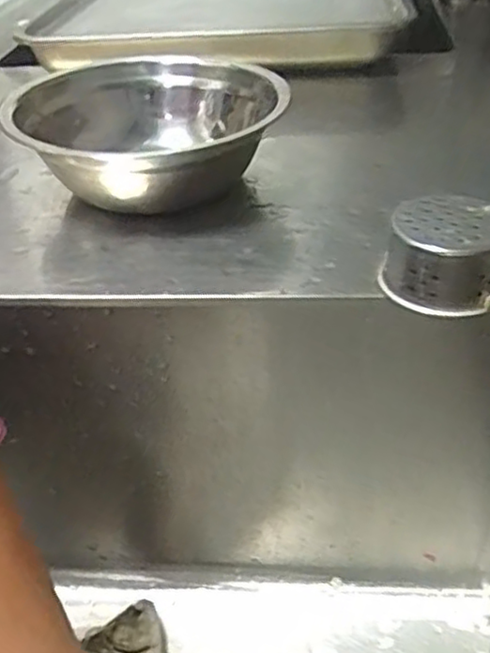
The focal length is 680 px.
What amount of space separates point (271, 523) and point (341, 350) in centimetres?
16.9

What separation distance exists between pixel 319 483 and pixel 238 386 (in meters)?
0.10

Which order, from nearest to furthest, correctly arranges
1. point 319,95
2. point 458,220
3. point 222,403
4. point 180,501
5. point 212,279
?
point 458,220, point 212,279, point 222,403, point 180,501, point 319,95

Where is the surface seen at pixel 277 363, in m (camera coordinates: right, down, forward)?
(0.020, 0.023, 0.422)

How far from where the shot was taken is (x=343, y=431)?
1.492 feet

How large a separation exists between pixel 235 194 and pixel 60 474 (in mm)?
240

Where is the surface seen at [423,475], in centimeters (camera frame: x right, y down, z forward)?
(12.4, 10.3, 46.5)

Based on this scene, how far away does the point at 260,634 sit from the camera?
19.72 inches

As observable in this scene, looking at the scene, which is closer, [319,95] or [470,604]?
[470,604]

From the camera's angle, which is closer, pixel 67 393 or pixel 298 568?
pixel 67 393

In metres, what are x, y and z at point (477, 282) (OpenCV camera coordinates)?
(0.119, -0.022, 0.346)

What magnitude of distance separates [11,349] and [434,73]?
2.237 ft

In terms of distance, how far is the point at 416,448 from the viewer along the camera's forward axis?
1.489ft

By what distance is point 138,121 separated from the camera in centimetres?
53.1

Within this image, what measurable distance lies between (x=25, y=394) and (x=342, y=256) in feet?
0.73

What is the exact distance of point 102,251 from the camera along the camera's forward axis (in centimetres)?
42.9

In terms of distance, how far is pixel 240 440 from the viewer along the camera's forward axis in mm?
463

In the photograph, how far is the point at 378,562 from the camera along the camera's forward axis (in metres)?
0.52

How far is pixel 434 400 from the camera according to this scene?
0.43 metres

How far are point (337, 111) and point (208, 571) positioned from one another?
1.493ft

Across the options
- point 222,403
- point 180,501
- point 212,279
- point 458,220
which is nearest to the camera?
point 458,220

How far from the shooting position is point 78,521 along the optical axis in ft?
1.69

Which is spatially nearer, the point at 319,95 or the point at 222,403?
the point at 222,403
